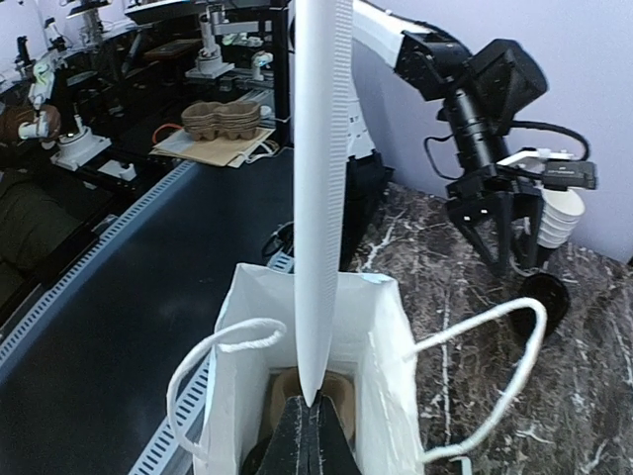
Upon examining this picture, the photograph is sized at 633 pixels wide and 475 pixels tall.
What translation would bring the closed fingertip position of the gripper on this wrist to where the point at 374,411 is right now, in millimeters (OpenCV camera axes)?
(55, 91, 159)

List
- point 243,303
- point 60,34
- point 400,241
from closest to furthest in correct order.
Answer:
point 243,303, point 400,241, point 60,34

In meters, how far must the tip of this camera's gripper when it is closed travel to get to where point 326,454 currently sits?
0.031

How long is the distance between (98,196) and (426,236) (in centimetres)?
77.2

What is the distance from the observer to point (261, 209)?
2.277ft

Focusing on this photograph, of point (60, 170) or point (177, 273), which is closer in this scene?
point (177, 273)

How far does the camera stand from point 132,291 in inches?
21.41

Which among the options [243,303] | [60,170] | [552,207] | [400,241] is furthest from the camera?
[60,170]

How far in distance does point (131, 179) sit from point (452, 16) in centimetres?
81.9

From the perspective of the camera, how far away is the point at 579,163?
0.736 ft

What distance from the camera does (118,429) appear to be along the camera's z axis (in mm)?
372

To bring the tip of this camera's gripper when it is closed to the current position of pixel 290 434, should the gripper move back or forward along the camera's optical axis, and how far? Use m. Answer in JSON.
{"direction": "back", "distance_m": 0.023}

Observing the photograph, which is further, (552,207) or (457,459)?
(552,207)

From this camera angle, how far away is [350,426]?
0.370 metres

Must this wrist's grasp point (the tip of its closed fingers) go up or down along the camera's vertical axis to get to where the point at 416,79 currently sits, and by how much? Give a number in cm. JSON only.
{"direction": "up", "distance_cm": 23.0}

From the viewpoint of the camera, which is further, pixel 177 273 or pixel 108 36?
pixel 108 36

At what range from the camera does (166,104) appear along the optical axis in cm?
304.9

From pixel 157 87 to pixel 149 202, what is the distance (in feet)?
10.854

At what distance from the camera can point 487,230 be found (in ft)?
1.002

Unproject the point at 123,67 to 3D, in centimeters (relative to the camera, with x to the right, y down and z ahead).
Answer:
(-191.5, -176.7, 285.8)

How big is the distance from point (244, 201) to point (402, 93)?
41.2 centimetres

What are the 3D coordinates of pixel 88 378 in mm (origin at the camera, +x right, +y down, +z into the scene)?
(-342, 219, 422)

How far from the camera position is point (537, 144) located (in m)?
0.595

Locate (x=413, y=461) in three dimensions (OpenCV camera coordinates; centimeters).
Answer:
(5.7, 12.1, 15.0)

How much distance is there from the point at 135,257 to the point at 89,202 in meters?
0.270

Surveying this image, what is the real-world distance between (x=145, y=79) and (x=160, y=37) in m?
0.514

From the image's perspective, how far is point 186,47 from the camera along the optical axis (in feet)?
8.282
